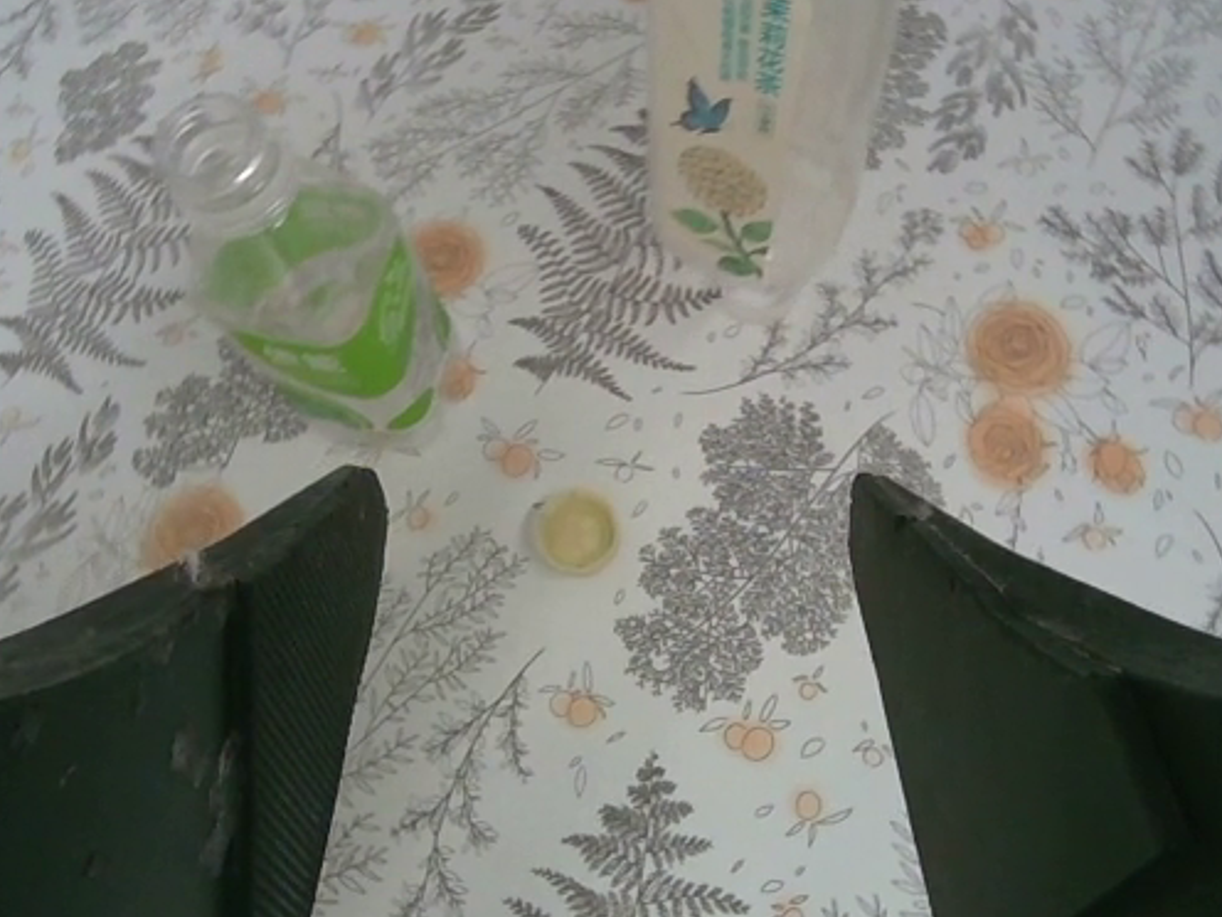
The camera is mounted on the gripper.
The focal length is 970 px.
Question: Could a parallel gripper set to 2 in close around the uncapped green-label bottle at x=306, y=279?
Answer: no

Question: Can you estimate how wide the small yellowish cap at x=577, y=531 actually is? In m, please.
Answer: 0.033 m

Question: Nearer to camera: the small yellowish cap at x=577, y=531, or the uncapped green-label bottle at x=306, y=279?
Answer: the uncapped green-label bottle

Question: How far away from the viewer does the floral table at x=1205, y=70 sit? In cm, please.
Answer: 41.9 cm

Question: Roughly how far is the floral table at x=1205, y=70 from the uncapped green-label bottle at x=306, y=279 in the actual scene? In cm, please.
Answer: 39.2 cm

